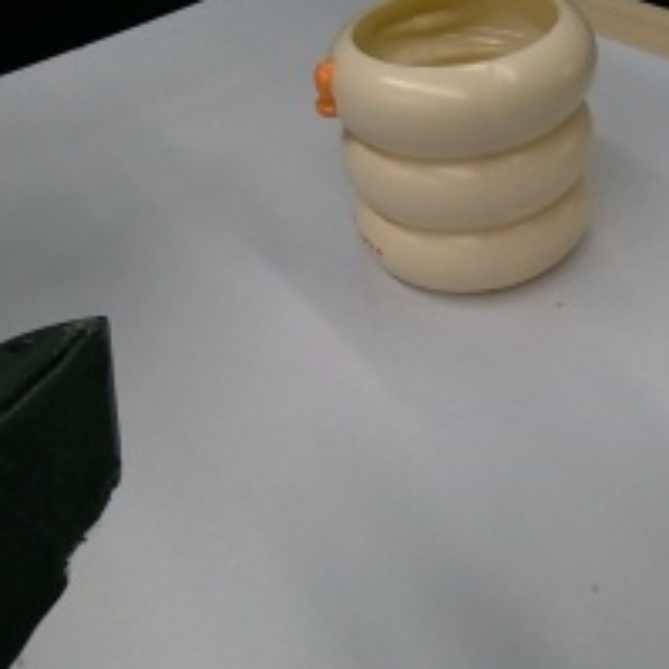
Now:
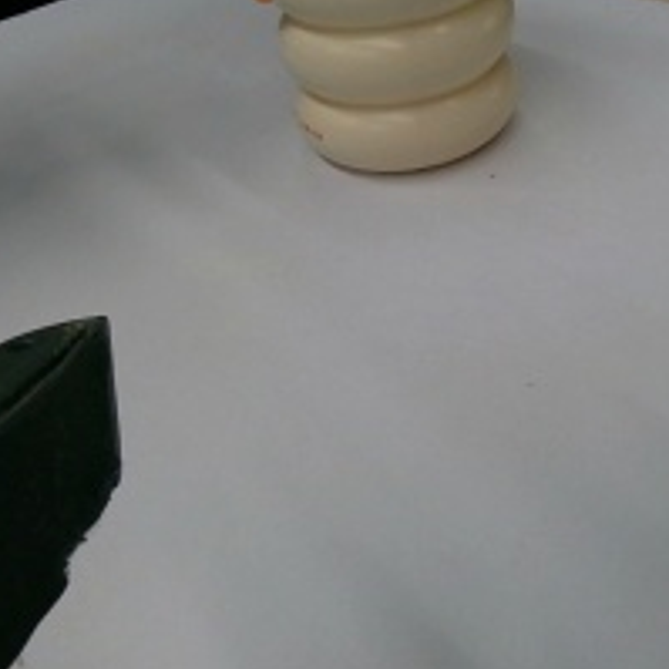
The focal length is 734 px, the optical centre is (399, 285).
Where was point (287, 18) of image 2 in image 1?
[351, 134]
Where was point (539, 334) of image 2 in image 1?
[607, 519]
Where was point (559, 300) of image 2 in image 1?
[630, 477]
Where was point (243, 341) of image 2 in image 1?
[294, 491]
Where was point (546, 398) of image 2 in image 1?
[613, 605]
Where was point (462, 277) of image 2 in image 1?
[525, 433]
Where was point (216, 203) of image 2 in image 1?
[270, 309]
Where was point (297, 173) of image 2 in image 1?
[354, 278]
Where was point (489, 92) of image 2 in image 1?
[562, 215]
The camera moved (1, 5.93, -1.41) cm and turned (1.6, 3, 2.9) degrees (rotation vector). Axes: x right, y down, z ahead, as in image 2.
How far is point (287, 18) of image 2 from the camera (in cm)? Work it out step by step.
Match in image 1: (351, 134)
Lens distortion: small
Without the rotation = (351, 134) rotated by (-1.6, -3, -2.9) degrees = (306, 158)
Shift in y = 158 − 18 = 140 px
Pixels from centre = 158 − 285 = -127 px
Depth = (focal length × move down − pixels from centre × move ahead) ÷ shift = (734 × 5.93 − (-127) × (-1.41)) ÷ 140 = (4352.62 − 179.07) ÷ 140 = 4173.55 ÷ 140 = 29.8 cm
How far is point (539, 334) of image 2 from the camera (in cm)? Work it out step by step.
Match in image 1: (607, 519)
Lens distortion: small
Without the rotation = (607, 519) rotated by (-1.6, -3, -2.9) degrees = (580, 529)
Shift in y = 529 − 334 = 195 px
Pixels from centre = 529 − 285 = 244 px
Depth = (focal length × move down − pixels from centre × move ahead) ÷ shift = (734 × 5.93 − 244 × (-1.41)) ÷ 195 = (4352.62 − (-344.04)) ÷ 195 = 4696.66 ÷ 195 = 24.1 cm
